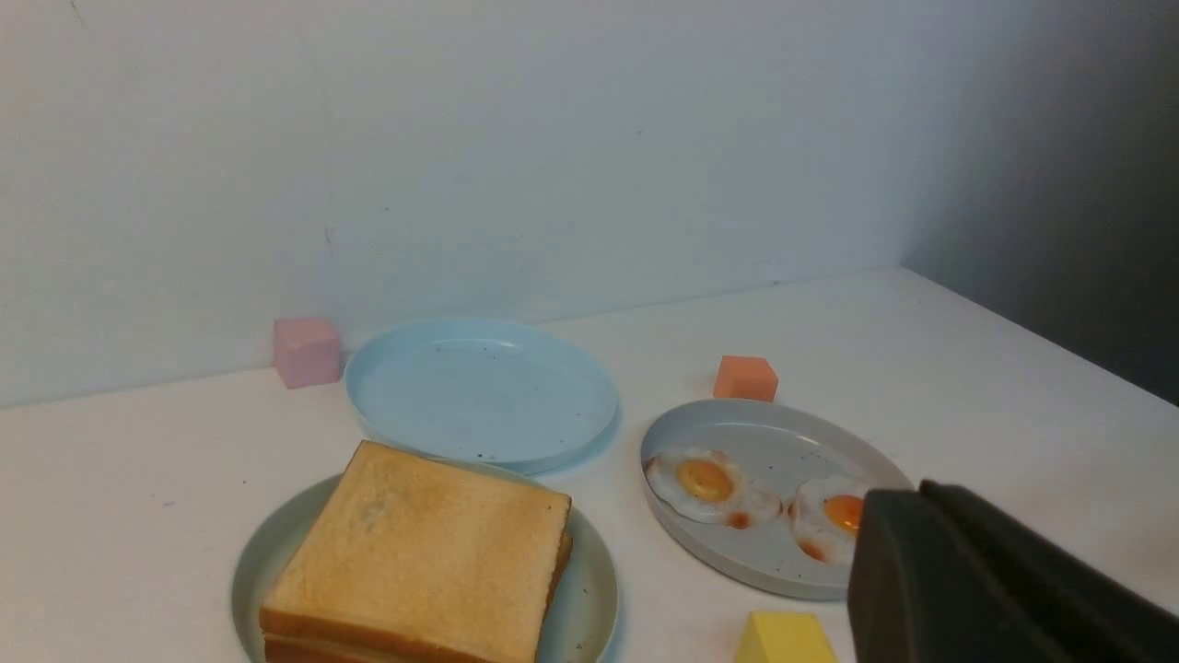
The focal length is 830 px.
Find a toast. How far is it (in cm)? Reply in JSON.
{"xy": [415, 583], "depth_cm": 37.3}
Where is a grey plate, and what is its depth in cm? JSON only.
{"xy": [787, 447], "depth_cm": 59.6}
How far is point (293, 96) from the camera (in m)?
0.512
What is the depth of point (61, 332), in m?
0.504
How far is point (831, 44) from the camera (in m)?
0.720
